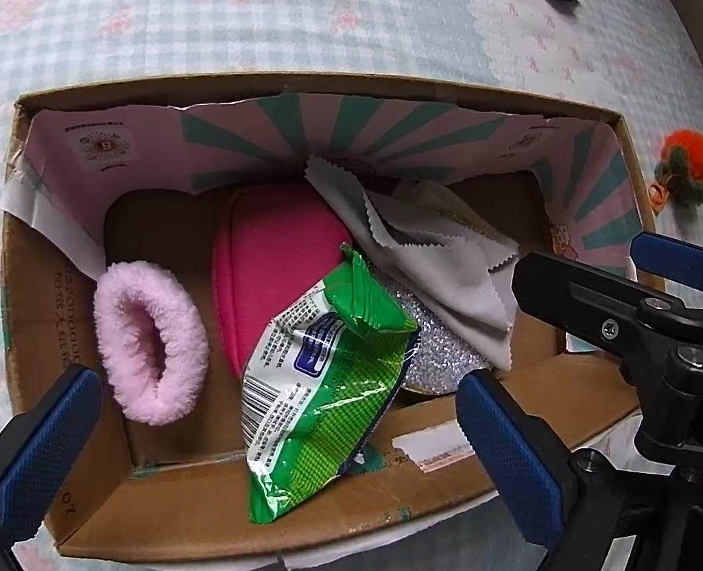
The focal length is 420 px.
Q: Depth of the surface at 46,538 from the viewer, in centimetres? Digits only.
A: 17.3
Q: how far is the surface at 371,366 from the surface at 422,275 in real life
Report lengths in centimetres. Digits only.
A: 7.7
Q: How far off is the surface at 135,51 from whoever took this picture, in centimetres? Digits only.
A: 21.7
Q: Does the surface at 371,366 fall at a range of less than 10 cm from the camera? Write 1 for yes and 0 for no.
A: 0
